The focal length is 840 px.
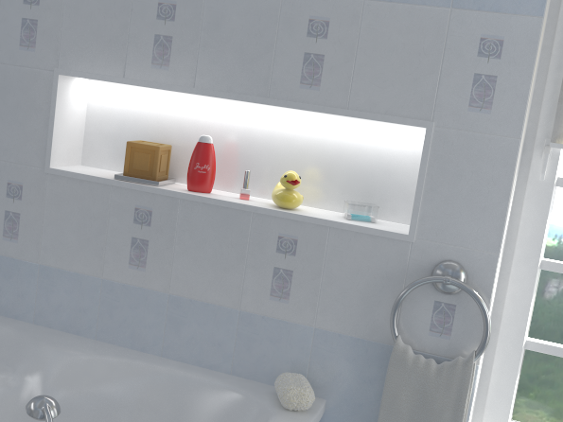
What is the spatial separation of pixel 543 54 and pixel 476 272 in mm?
686

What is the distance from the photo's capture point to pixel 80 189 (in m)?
2.83

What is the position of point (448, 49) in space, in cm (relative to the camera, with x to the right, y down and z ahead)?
(48, -46, 240)

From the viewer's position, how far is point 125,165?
9.18 ft

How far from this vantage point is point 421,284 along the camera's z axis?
8.01 feet

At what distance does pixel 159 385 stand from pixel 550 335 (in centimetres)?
123

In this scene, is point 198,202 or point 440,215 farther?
point 198,202

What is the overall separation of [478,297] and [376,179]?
0.53 metres

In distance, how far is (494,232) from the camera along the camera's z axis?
7.91ft

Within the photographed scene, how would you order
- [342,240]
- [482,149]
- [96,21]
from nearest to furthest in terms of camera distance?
[482,149], [342,240], [96,21]

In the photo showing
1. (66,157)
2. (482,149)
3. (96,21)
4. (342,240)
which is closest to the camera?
(482,149)

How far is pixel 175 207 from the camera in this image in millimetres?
2722

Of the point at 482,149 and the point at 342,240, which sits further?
the point at 342,240

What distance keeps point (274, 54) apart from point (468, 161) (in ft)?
2.19

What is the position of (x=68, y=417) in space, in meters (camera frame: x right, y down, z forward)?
(-0.67, 0.66, 2.63)

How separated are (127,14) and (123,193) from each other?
0.58m

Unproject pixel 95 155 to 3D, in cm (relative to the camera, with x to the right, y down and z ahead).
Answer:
(-67, -20, 302)

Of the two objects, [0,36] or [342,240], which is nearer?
[342,240]

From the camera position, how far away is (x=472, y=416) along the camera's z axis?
2667mm

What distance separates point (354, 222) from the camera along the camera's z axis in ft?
8.43

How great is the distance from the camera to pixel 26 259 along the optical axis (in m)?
2.92

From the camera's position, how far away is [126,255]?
280 cm

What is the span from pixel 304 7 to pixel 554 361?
1324 millimetres
